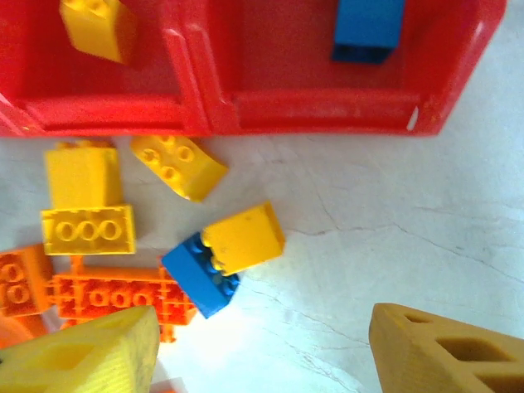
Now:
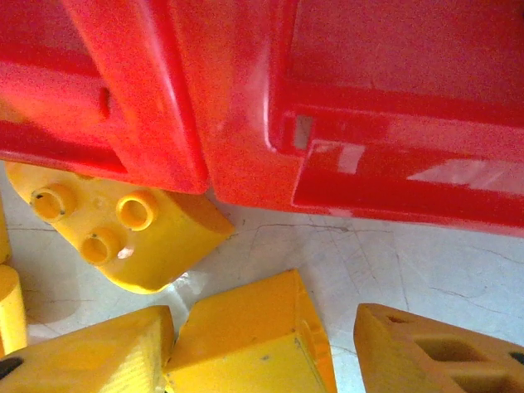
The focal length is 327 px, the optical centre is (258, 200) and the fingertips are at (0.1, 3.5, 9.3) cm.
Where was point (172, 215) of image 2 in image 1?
[201, 155]
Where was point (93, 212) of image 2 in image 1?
[168, 157]
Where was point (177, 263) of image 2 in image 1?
[204, 181]
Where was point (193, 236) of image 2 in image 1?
[210, 166]
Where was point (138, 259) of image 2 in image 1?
[186, 177]
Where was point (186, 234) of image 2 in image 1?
[207, 164]
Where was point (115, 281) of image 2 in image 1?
[177, 190]
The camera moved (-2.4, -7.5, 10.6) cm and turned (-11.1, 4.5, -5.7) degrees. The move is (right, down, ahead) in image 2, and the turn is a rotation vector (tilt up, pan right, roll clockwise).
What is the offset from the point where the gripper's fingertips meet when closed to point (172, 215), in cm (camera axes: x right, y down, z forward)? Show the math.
Match in image 1: (201, 155)
Lens distortion: small
Without the rotation = (201, 155) rotated by (11.1, -4.5, 5.7) degrees = (179, 79)
Disparity in y = 79 - 215 = -136 px
Pixels from centre = 79 - 200 = -121 px
Depth = (focal length × move down - pixels from centre × move ahead) / disparity = (327 × (-7.5) - (-121) × 10.6) / (-136) = (-2452.5 - (-1282.6)) / (-136) = -1169.9 / (-136) = 8.6 cm
Right of the camera = (x - centre x) × depth / focal length = (172 - 258) × 8.6 / 327 = -2.3 cm
Down from the camera = (y - centre y) × depth / focal length = (215 - 200) × 8.6 / 327 = 0.4 cm
From the fingertips = (right, down, depth) - fingertips = (-2.3, 0.4, 8.6) - (0.1, 3.5, 9.3) = (-2.4, -3.1, -0.7) cm
Would closing now pinch that exact spot? no
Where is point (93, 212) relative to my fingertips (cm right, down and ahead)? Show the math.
Match in image 1: (168, 157)
Lens distortion: small
Without the rotation = (168, 157) rotated by (11.1, -4.5, 5.7) degrees = (143, 77)
Disparity in y = 77 - 212 = -135 px
Pixels from centre = 77 - 200 = -123 px
Depth = (focal length × move down - pixels from centre × move ahead) / disparity = (327 × (-7.5) - (-123) × 10.6) / (-135) = (-2452.5 - (-1303.8)) / (-135) = -1148.7 / (-135) = 8.5 cm
Right of the camera = (x - centre x) × depth / focal length = (93 - 258) × 8.5 / 327 = -4.3 cm
Down from the camera = (y - centre y) × depth / focal length = (212 - 200) × 8.5 / 327 = 0.3 cm
From the fingertips = (right, down, depth) - fingertips = (-4.3, 0.3, 8.5) - (0.1, 3.5, 9.3) = (-4.4, -3.2, -0.8) cm
Would closing now pinch that exact spot? no
